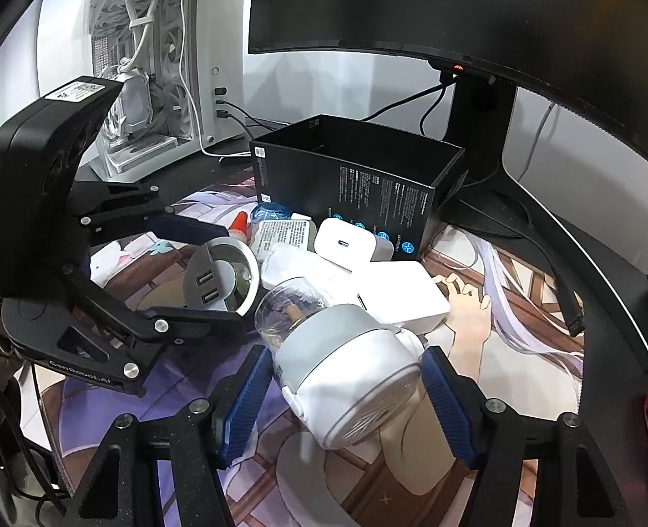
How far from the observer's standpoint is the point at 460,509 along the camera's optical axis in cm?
8.5

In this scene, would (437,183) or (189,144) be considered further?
(189,144)

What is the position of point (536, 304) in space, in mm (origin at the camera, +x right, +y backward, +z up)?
(180, -186, -32)

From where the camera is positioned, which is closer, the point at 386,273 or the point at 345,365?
the point at 345,365

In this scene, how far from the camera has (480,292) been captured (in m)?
0.198

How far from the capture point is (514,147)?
40.7 cm

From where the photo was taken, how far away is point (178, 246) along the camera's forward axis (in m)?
0.240

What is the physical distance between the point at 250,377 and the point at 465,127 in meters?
0.406

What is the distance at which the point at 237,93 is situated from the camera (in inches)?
16.92

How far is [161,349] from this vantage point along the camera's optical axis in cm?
11.0

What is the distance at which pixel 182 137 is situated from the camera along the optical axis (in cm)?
44.3

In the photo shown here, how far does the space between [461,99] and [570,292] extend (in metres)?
0.294

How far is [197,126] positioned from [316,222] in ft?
1.120

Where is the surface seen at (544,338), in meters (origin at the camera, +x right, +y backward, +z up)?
(0.170, -0.160, -0.056)

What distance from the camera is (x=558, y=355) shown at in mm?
147

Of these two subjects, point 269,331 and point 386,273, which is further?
point 386,273

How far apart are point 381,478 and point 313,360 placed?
0.075m

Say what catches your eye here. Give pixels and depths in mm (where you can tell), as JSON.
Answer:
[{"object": "curved monitor", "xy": [448, 12]}, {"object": "white computer case", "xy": [152, 71]}, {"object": "printed desk mat", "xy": [516, 294], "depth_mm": 195}]
